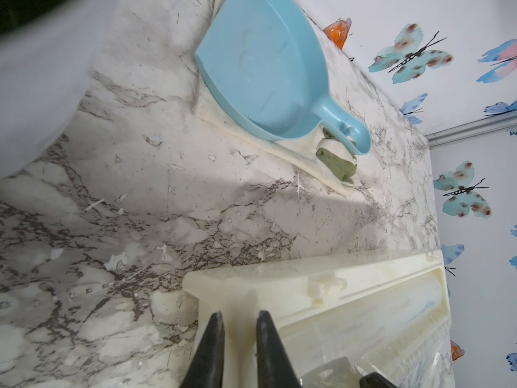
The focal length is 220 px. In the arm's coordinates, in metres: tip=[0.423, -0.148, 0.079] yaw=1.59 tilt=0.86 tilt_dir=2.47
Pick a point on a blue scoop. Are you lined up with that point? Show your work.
Blue scoop: at (258, 54)
Where the gripper would land, going straight down: (234, 321)
Error right in the picture ≈ 0.066 m
Error up in the picture ≈ 0.190 m
Picture right, in the arm's axes = (cos(yaw), sin(yaw)) = (cos(1.59), sin(1.59)) = (-0.019, 1.000)
Picture up, in the arm's axes = (-sin(yaw), cos(yaw)) = (-1.000, -0.019)
Move = error right × picture right + error up × picture up = 0.066 × (-0.019, 1.000) + 0.190 × (-1.000, -0.019) = (-0.191, 0.062) m
Goal = tip + move = (0.423, -0.148) + (-0.191, 0.062) = (0.232, -0.086) m
Distance to move = √((-0.191)² + 0.062²) = 0.201 m
Lined up (within 0.02 m)? 0.201 ≥ 0.02, so no
